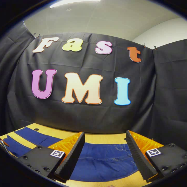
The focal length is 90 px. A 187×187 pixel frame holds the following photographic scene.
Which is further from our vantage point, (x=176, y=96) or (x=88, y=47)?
(x=88, y=47)

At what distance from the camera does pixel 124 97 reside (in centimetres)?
73.9

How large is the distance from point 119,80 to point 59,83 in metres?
0.557

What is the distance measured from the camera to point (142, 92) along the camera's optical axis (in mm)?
764

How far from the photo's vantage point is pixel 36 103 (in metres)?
0.666

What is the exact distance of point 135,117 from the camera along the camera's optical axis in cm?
74.6

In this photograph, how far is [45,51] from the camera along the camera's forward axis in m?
0.708

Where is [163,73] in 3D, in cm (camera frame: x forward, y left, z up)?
(70.8, -83.7, 29.3)

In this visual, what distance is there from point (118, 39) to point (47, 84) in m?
1.065

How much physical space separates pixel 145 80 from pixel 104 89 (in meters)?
0.488

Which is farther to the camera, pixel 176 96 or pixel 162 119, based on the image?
pixel 162 119

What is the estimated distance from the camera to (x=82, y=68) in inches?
29.78

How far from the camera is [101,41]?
0.828m

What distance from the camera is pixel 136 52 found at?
0.859 meters

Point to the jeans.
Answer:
(105, 161)

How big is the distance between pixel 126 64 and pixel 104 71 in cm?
28.4

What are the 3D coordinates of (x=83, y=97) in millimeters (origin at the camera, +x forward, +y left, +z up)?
(712, 87, -41)

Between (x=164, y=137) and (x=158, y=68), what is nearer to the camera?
(x=164, y=137)
